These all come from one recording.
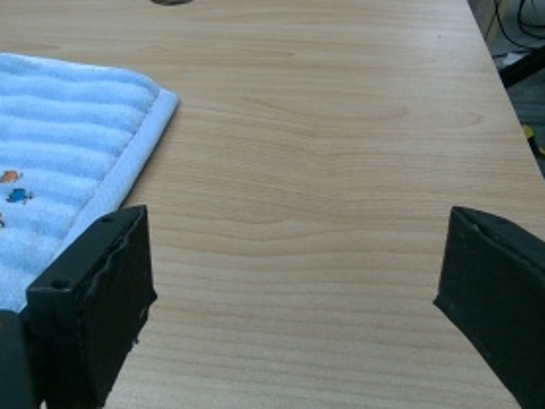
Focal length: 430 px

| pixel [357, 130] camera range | 0.244 meters |
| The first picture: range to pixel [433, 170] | 0.223 meters |
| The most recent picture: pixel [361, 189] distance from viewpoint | 0.214 meters |
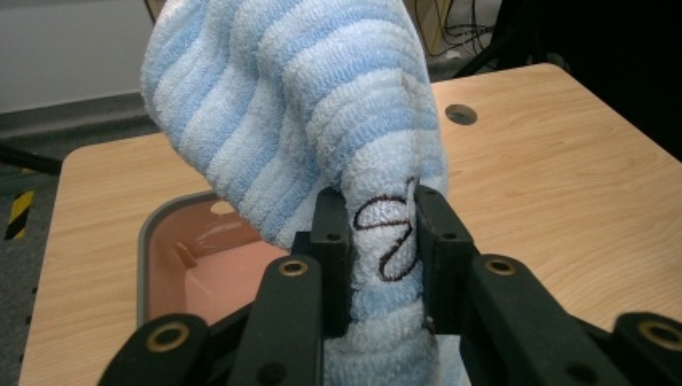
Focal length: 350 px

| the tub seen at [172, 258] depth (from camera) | 0.323 meters |
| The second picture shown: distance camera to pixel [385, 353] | 0.083 meters |
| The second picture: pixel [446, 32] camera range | 1.695 meters |
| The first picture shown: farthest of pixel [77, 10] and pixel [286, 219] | Pixel [77, 10] |
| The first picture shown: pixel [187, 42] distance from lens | 0.315 meters |
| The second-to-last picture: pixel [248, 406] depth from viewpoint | 0.146 meters |
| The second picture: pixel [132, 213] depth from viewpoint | 0.397 meters |
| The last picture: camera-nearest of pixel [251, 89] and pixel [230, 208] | Pixel [251, 89] |
